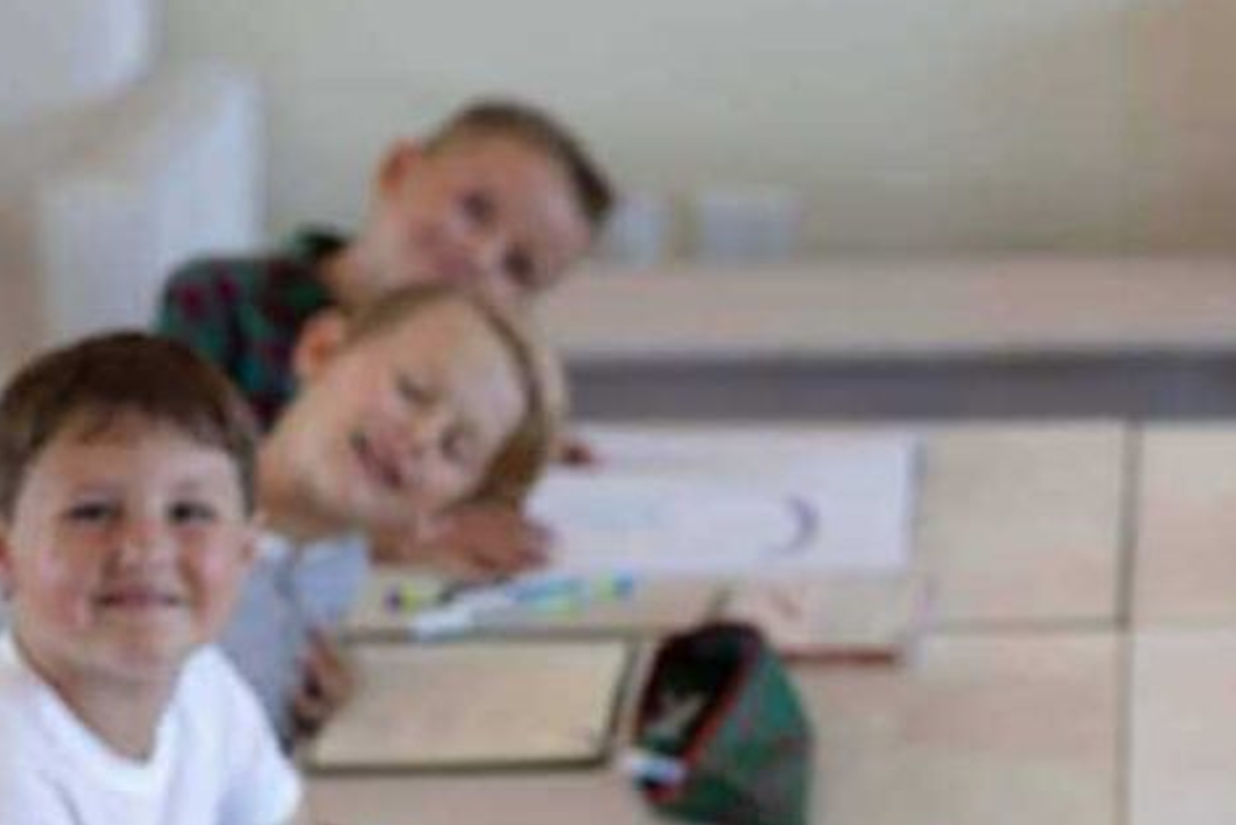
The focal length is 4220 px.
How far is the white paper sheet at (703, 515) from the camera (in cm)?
367.8
